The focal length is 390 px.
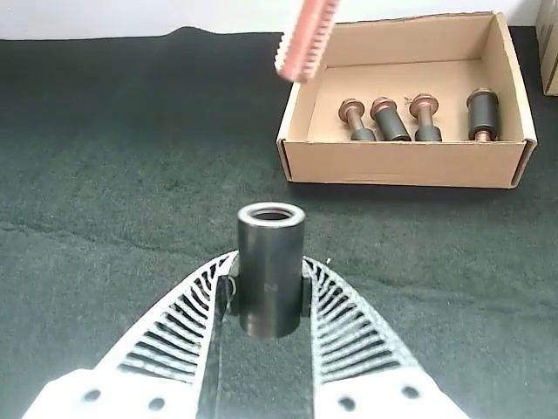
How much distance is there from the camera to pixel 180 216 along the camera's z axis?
11.42 inches

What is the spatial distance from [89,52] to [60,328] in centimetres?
38.4

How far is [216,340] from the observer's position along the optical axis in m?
0.097

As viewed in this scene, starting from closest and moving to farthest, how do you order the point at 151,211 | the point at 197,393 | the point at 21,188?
the point at 197,393 < the point at 151,211 < the point at 21,188

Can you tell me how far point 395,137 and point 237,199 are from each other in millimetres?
120

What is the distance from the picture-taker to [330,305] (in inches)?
4.23

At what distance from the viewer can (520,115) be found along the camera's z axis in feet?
0.771

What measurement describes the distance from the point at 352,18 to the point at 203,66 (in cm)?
16.1

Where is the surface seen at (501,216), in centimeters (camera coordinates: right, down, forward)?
(13.7, 0.8, 24.1)

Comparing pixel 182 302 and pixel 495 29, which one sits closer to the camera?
pixel 182 302

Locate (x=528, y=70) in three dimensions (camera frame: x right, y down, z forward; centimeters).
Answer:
(20.4, -10.8, 32.0)

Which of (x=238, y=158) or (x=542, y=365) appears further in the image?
(x=238, y=158)

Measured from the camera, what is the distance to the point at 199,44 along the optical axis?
1.504ft

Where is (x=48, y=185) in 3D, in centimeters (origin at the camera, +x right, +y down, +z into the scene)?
(-19.7, -1.6, 34.4)

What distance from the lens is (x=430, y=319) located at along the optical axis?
0.211 meters

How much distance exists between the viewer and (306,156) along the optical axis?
262 millimetres

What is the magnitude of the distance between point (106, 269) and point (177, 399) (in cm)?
22.4

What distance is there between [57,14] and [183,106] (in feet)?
0.911

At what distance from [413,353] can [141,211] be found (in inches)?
8.30

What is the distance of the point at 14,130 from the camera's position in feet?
1.363

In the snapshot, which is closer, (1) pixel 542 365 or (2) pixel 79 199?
(1) pixel 542 365

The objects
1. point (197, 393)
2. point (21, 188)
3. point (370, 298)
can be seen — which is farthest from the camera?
point (21, 188)

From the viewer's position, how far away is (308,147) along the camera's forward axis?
25.5cm
